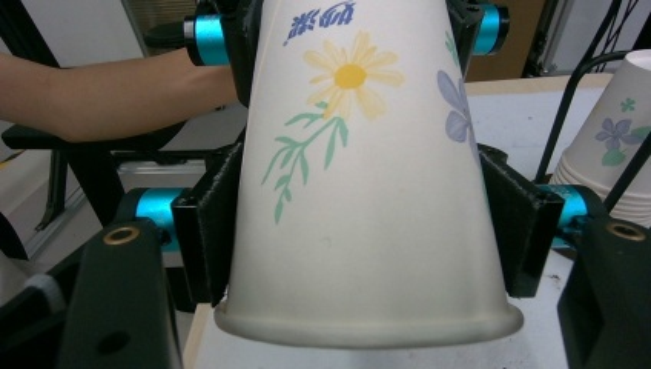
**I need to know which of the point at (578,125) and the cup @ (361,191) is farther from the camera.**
The point at (578,125)

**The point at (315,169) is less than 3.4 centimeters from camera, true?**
No

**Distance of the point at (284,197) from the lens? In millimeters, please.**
~72 millimeters

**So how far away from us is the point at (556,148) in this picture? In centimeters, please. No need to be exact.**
~37 centimeters

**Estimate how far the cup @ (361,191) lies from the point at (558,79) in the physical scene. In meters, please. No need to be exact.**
~0.58 meters

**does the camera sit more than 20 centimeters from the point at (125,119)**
Yes

